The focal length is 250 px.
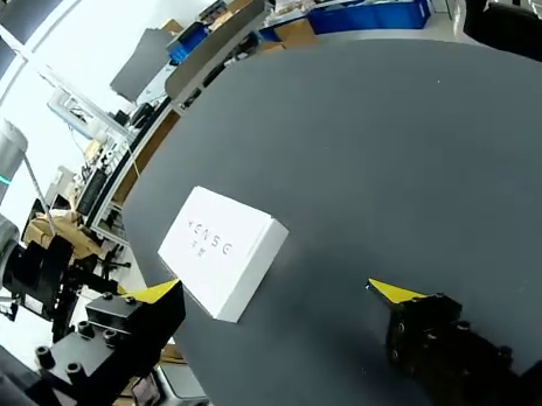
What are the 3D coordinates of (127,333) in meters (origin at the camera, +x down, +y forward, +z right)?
(0.044, 0.065, -0.049)

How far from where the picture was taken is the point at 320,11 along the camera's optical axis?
6.302 feet

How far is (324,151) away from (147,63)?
3.054 metres

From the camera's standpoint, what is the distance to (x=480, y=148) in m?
0.202

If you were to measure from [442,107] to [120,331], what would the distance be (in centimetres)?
38.1

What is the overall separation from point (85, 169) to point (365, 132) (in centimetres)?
249.1

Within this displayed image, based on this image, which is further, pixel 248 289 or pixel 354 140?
pixel 354 140

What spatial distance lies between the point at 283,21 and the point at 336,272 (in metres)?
2.991

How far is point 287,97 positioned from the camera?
0.472 meters

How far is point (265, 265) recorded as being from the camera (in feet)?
0.966

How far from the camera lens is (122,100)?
2558 millimetres

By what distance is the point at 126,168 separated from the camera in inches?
51.00

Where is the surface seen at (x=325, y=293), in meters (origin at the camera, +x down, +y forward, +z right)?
(0.096, 0.243, 0.057)

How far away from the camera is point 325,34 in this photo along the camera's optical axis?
2152 millimetres

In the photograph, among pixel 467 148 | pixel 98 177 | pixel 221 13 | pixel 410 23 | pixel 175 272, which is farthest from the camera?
pixel 221 13

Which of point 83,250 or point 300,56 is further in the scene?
point 83,250

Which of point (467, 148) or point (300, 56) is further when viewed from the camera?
point (300, 56)

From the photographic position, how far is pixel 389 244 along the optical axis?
0.228m

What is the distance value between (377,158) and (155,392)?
48.75 inches

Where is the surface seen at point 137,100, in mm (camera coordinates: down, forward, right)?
(-1159, 2338, -1534)

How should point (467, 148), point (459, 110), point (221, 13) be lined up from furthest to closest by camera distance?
1. point (221, 13)
2. point (459, 110)
3. point (467, 148)

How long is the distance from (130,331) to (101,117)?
1594 mm

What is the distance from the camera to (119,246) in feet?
7.783
